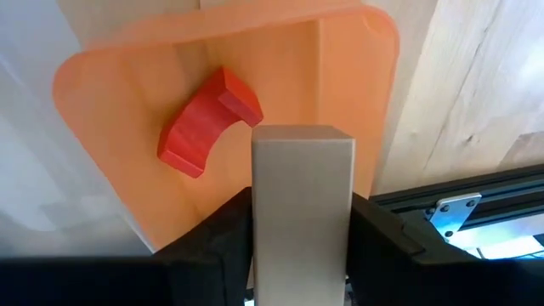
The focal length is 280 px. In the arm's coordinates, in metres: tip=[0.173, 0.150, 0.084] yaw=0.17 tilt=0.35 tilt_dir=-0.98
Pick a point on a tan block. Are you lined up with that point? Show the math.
Tan block: pixel (303, 170)
Where the gripper would land: (298, 200)
Error right in the image ≈ -0.004 m
Error up in the image ≈ 0.029 m
Image right, in the arm's axes = (cos(yaw), sin(yaw)) = (cos(0.17), sin(0.17)) = (0.986, 0.169)
Image up, in the arm's axes = (-sin(yaw), cos(yaw)) = (-0.169, 0.986)
Move = error right × image right + error up × image up = -0.004 × (0.986, 0.169) + 0.029 × (-0.169, 0.986) = (-0.009, 0.028) m
Goal = tip + move = (0.173, 0.150) + (-0.009, 0.028) = (0.164, 0.178) m
Length of the move = √((-0.009)² + 0.028²) = 0.029 m
Lined up (within 0.02 m)? 0.029 ≥ 0.02, so no
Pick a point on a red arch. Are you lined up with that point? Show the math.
Red arch: pixel (208, 119)
Where the gripper would land: (298, 200)
Error right in the image ≈ -0.039 m
Error up in the image ≈ -0.007 m, after correcting for the viewing angle (in raw pixels, the point is above the landing spot)
Image right, in the arm's axes = (cos(yaw), sin(yaw)) = (cos(0.17), sin(0.17)) = (0.986, 0.169)
Image up, in the arm's axes = (-sin(yaw), cos(yaw)) = (-0.169, 0.986)
Move = error right × image right + error up × image up = -0.039 × (0.986, 0.169) + (-0.007) × (-0.169, 0.986) = (-0.037, -0.013) m
Goal = tip + move = (0.173, 0.150) + (-0.037, -0.013) = (0.136, 0.137) m
Length of the move = √((-0.037)² + (-0.013)²) = 0.039 m
Lined up (within 0.02 m)? 0.039 ≥ 0.02, so no
